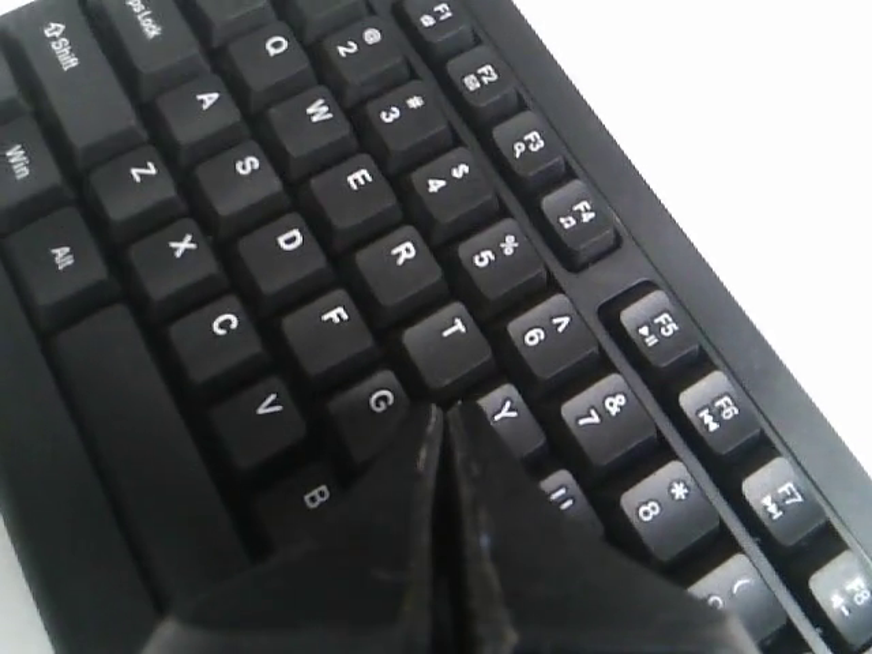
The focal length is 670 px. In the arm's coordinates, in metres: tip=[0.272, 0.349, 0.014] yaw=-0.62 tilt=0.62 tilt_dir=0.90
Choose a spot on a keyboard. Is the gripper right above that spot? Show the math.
Keyboard: pixel (294, 218)
Going straight down, the gripper lands at: (442, 489)
Offset right in the picture ≈ -0.031 m
Offset up in the picture ≈ 0.053 m
Picture right, in the arm's axes = (cos(yaw), sin(yaw)) = (cos(-0.62), sin(-0.62)) = (0.814, -0.581)
Picture up, in the arm's axes = (-sin(yaw), cos(yaw)) = (0.581, 0.814)
Move = offset right * picture right + offset up * picture up = -0.031 * (0.814, -0.581) + 0.053 * (0.581, 0.814) = (0.006, 0.061) m
Goal = tip + move = (0.272, 0.349) + (0.006, 0.061) = (0.278, 0.410) m
Length of the move = sqrt(0.006^2 + 0.061^2) = 0.061 m
Lined up (within 0.02 m)? 0.061 >= 0.02, so no
